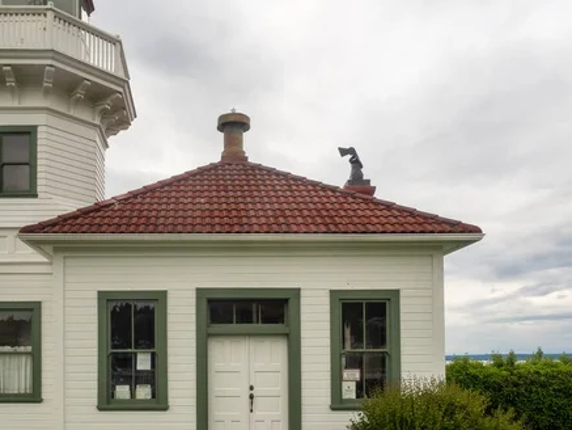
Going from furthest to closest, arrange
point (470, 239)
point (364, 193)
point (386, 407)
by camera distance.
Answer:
point (364, 193), point (470, 239), point (386, 407)

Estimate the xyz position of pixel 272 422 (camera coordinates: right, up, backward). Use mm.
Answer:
(-220, -3472, -10072)

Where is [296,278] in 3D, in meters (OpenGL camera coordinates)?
(0.18, -1.08, -10.28)

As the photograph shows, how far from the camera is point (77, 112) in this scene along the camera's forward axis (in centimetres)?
1231

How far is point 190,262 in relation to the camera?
10164 millimetres

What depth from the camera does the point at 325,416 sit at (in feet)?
32.9

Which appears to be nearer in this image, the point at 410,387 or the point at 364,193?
the point at 410,387

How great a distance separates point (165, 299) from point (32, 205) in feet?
11.7

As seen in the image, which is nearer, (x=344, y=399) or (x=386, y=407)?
(x=386, y=407)

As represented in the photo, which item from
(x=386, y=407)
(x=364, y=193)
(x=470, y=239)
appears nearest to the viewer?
(x=386, y=407)

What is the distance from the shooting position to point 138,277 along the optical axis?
10.1 meters

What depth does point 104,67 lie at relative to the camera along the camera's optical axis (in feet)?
41.1

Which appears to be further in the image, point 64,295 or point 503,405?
point 503,405

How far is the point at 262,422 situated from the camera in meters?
10.1

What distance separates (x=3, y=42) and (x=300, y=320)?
776 cm

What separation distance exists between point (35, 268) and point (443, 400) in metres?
7.60

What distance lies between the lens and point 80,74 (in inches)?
461

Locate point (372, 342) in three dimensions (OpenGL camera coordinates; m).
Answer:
(1.47, -2.18, -10.35)

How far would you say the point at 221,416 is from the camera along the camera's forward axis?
32.9 feet

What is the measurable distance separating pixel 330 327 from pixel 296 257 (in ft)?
4.27

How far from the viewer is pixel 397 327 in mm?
10292

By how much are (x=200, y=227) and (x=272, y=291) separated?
163 centimetres

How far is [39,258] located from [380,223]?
634 cm
